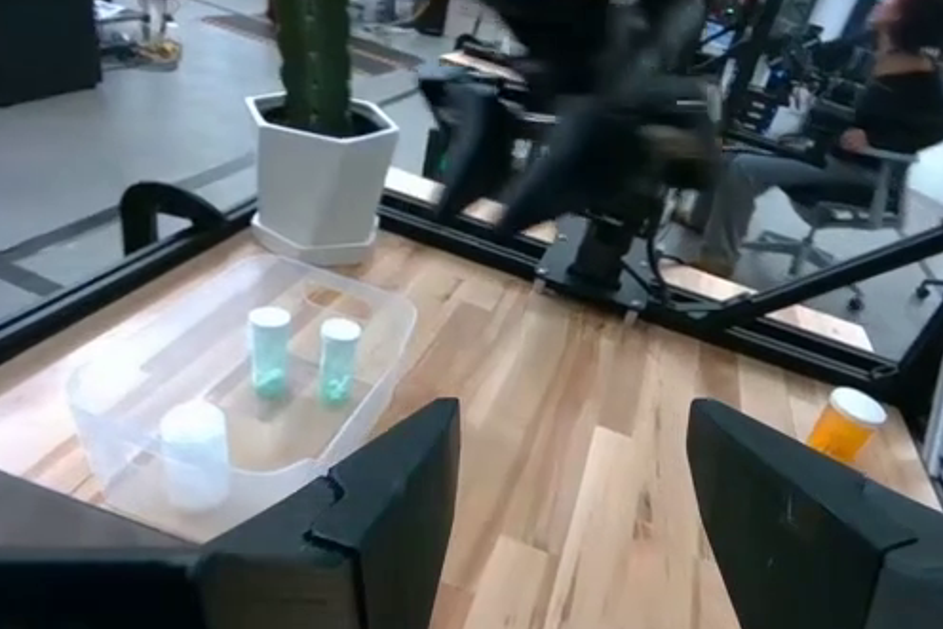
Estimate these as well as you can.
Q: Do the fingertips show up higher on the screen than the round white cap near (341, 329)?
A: No.
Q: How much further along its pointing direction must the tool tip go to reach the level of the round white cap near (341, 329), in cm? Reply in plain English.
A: The forward offset of the round white cap near (341, 329) from the gripper's fingertips along the approach axis is 31.8 centimetres.
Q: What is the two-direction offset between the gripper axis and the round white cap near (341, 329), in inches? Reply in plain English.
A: Aligning the claw with the round white cap near (341, 329) in gripper coordinates takes 5.8 inches to the left and 4.0 inches down.
